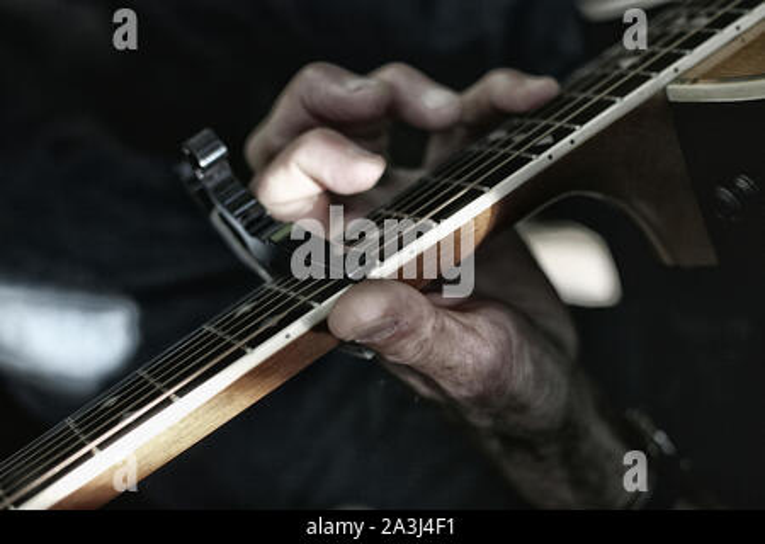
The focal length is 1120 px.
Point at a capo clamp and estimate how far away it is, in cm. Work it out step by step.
Position in the image: (232, 204)
Opposite edges: (187, 140), (274, 269)
Size in pixels = sqrt((274 - 187)**2 + (269 - 140)**2) = 156 px
Actual size ~ 5.0 cm
Distance from the camera = focal length * actual size / size in pixels = 1120 * 5.0 / 156 = 35.9 cm
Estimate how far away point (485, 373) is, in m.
0.339
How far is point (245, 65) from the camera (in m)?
0.466
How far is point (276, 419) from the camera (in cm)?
42.8
